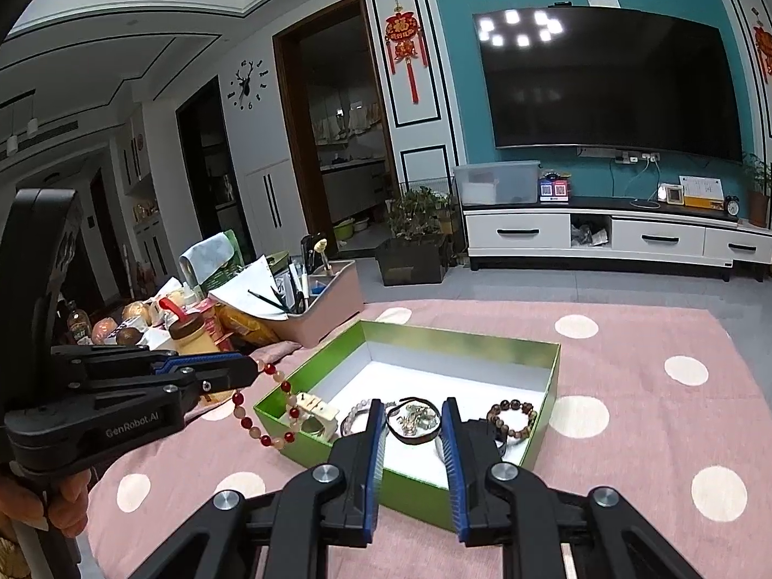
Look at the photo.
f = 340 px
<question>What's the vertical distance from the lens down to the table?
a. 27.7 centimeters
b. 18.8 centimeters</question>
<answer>a. 27.7 centimeters</answer>
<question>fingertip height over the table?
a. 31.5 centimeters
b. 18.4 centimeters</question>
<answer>b. 18.4 centimeters</answer>
